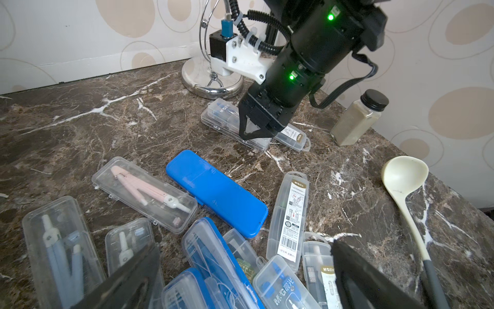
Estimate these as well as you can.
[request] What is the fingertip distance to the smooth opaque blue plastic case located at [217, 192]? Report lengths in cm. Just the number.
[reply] 15.3
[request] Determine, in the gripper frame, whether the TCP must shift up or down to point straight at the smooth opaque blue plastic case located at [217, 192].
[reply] down
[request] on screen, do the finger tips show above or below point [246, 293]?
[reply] above
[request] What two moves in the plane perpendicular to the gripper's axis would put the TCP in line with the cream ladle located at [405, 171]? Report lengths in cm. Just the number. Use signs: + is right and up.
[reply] [29.3, -7.9]
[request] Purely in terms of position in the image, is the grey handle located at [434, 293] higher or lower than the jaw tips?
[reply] lower
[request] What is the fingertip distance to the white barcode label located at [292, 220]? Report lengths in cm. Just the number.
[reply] 16.1
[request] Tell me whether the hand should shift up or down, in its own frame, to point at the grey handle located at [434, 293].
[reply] down
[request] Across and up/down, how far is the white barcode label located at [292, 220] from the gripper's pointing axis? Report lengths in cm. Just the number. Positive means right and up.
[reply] [6.6, -9.6]
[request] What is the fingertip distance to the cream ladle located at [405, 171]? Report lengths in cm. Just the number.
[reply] 36.6
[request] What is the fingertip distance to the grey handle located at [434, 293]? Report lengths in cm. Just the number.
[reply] 30.7
